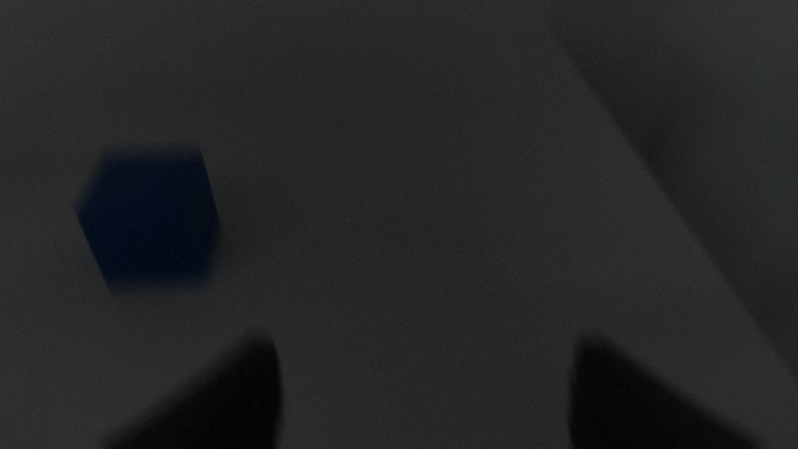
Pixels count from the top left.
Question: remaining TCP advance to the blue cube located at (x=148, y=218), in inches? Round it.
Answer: about 6 inches

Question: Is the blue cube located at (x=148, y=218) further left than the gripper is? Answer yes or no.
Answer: yes

